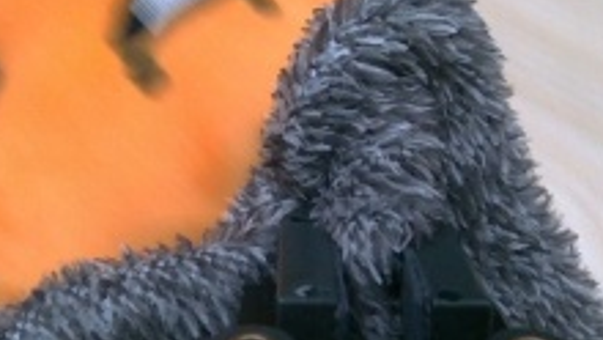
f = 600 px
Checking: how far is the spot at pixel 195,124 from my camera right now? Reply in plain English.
12.7 centimetres or so.
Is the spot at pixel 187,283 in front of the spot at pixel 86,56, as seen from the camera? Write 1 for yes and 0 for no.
1
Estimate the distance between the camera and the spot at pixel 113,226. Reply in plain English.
12.2 centimetres from the camera.
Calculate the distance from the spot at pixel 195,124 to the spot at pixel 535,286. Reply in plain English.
About 7.4 centimetres apart.
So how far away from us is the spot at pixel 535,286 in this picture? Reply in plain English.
About 9.5 centimetres.
